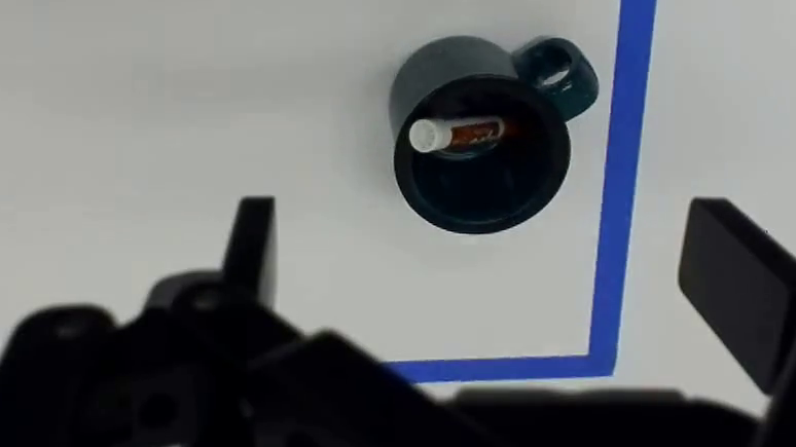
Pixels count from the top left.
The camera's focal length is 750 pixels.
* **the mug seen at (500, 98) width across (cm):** 10.4
